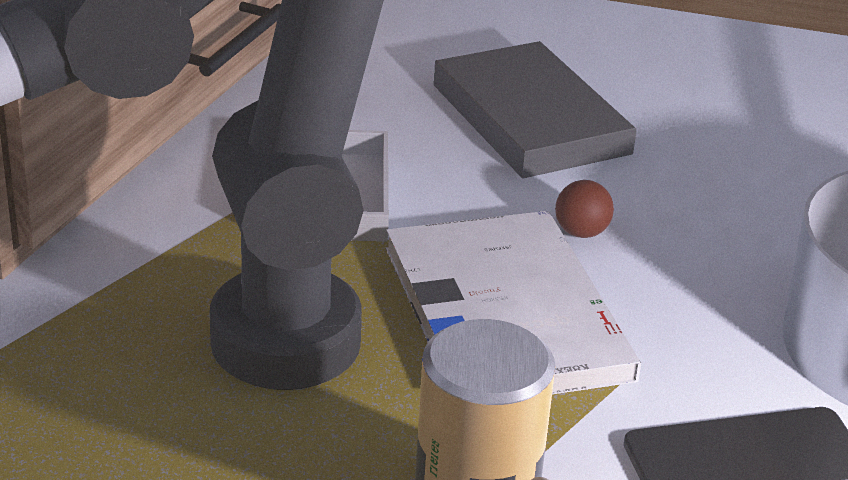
further back: point 507,391 or the book seen at 515,289:
The book seen at 515,289
sensor-to-point 231,355 distance:
1.032 meters
range to the ball seen at 584,208:
1.171 meters
shallower of point 281,307 and the box seen at 533,109:
Point 281,307
viewer distance to point 68,394:
1.024 meters
point 343,268 depth:
1.152 meters
distance from camera to point 454,439:
0.894 meters
